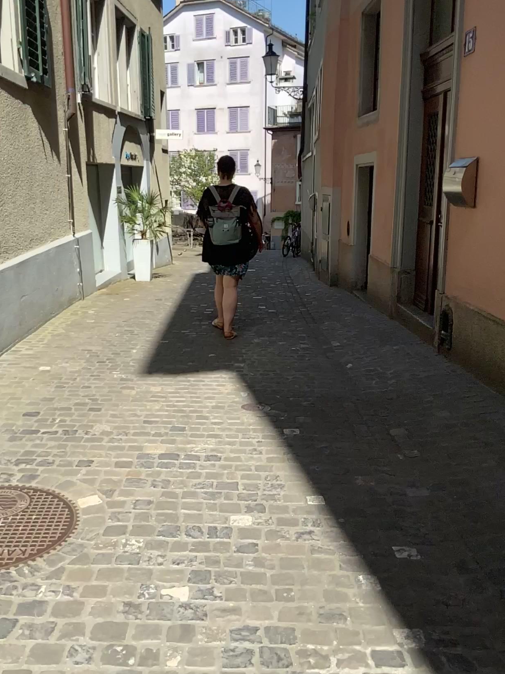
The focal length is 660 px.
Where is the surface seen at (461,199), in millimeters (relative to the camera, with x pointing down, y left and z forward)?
(-979, -1480, 4707)

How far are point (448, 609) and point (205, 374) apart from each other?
2842mm

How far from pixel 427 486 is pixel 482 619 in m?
0.93

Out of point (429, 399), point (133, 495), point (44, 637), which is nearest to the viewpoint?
point (44, 637)

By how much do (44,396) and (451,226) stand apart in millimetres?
3123

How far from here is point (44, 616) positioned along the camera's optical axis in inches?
78.6

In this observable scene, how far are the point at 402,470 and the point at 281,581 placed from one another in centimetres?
112

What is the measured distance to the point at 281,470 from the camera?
10.3 feet

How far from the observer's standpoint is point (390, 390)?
441 cm

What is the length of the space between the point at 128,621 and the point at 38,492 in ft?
3.36

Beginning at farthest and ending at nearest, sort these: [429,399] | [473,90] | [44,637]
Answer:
[473,90], [429,399], [44,637]

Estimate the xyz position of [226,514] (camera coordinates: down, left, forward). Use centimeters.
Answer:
(72, 11, 268)

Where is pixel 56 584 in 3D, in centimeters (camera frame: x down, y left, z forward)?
(82, 65, 215)

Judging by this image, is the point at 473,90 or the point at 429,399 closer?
the point at 429,399

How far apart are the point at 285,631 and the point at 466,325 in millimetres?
3155

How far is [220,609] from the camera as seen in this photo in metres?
2.07

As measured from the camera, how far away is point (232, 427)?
12.1 ft

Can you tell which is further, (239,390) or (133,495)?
(239,390)

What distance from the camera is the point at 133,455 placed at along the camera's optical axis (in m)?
3.26

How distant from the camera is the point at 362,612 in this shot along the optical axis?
6.83ft

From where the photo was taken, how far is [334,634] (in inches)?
77.7

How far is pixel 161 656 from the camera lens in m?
1.85
